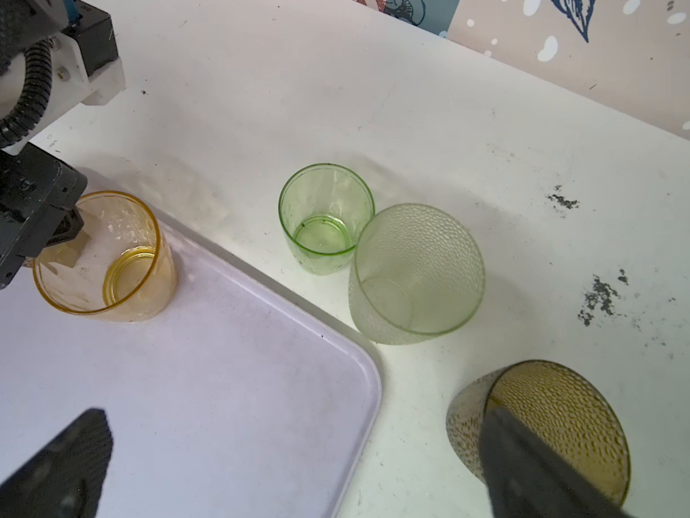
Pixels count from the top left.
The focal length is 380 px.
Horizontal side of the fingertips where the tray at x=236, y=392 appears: left
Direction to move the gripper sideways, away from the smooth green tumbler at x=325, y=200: left.
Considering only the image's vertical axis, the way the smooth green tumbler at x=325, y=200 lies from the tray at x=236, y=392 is up.
